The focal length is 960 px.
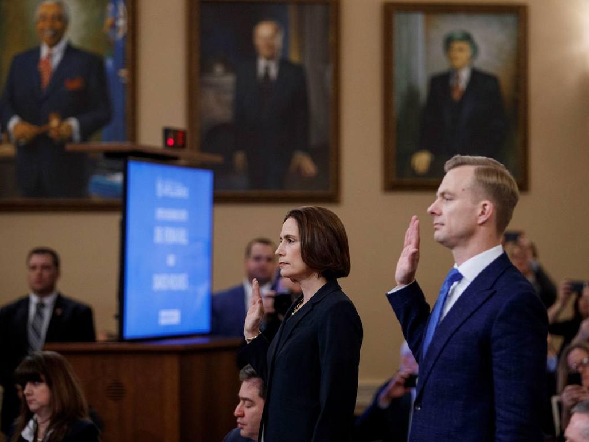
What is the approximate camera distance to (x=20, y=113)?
7.44 m

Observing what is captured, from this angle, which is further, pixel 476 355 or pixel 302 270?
pixel 302 270

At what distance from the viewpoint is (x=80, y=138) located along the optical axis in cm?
746

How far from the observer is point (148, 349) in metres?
5.04

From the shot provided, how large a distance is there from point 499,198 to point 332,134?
5011mm

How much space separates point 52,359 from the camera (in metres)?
4.45

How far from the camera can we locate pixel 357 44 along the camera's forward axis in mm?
7722

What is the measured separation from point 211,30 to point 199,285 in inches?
104

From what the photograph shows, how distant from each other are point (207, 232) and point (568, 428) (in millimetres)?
3434

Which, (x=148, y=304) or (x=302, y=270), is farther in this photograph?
(x=148, y=304)

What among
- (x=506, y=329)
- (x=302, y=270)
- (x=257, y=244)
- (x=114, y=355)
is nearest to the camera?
(x=506, y=329)

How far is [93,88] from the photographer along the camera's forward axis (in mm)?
7486

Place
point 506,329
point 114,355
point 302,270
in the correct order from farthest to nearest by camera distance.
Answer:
1. point 114,355
2. point 302,270
3. point 506,329

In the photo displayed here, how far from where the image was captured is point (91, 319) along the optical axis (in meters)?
6.54

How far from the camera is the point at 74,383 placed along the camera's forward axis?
14.5 feet

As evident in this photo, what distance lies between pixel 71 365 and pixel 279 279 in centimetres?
166

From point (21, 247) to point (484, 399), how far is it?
5.49 meters

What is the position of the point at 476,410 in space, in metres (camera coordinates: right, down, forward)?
(0.48, 0.50, 2.56)

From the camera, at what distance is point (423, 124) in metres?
7.74

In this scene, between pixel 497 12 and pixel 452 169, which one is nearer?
pixel 452 169

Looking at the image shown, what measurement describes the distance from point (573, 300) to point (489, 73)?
195 cm

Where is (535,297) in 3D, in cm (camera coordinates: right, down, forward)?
(65, 20, 259)

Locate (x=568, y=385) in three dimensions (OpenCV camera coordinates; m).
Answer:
(1.49, 0.89, 5.23)
